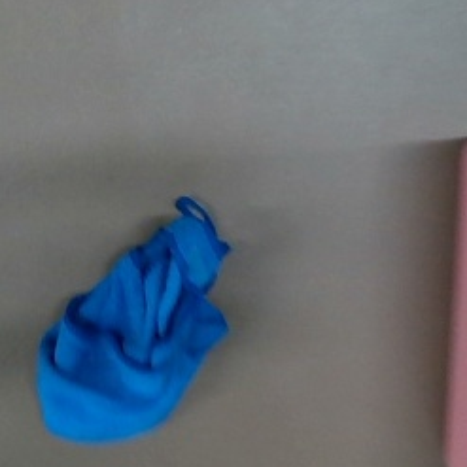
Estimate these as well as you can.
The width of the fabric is 77 millimeters.
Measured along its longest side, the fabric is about 150 millimeters.
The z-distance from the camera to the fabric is 417 millimeters.
